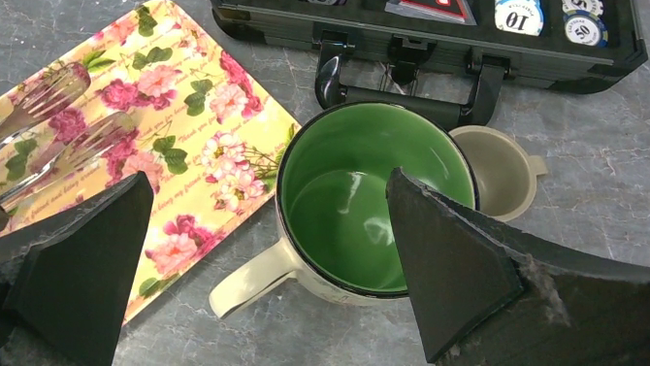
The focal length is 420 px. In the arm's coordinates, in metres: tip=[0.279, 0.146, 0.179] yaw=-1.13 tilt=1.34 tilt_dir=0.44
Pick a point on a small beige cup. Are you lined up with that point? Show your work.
Small beige cup: at (506, 169)
Where the gripper would land if lowered straight down: (272, 223)
Gap right in the image ≈ 0.160 m
Gap up in the image ≈ 0.052 m
Image right, in the arm's axes = (cos(yaw), sin(yaw)) = (cos(-1.13), sin(-1.13)) = (0.427, -0.904)
Image up, in the arm's axes = (-sin(yaw), cos(yaw)) = (0.904, 0.427)
Move = gap right · image right + gap up · image up = 0.160 · (0.427, -0.904) + 0.052 · (0.904, 0.427) = (0.115, -0.122) m
Goal = tip + move = (0.279, 0.146) + (0.115, -0.122) = (0.394, 0.024) m
Length of the move = √(0.115² + (-0.122)²) = 0.168 m
Lined up (within 0.02 m)? 0.168 ≥ 0.02, so no
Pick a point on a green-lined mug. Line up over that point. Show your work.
Green-lined mug: at (364, 138)
Where the gripper would land if lowered straight down: (272, 223)
Gap right in the image ≈ 0.058 m
Gap up in the image ≈ 0.062 m
Image right, in the arm's axes = (cos(yaw), sin(yaw)) = (cos(-1.13), sin(-1.13)) = (0.427, -0.904)
Image up, in the arm's axes = (-sin(yaw), cos(yaw)) = (0.904, 0.427)
Move = gap right · image right + gap up · image up = 0.058 · (0.427, -0.904) + 0.062 · (0.904, 0.427) = (0.081, -0.026) m
Goal = tip + move = (0.279, 0.146) + (0.081, -0.026) = (0.360, 0.120) m
Length of the move = √(0.081² + (-0.026)²) = 0.085 m
Lined up before the move (within 0.02 m)? 0.085 ≥ 0.02, so no
